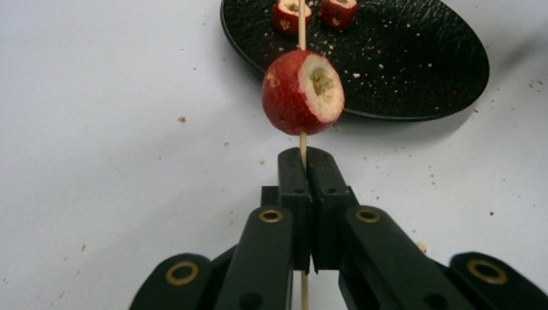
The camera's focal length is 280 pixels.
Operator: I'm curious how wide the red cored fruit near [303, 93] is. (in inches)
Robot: 1.0 inches
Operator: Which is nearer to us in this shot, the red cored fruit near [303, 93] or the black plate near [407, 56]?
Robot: the red cored fruit
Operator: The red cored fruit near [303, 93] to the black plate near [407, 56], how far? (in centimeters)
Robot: 18.4 centimeters
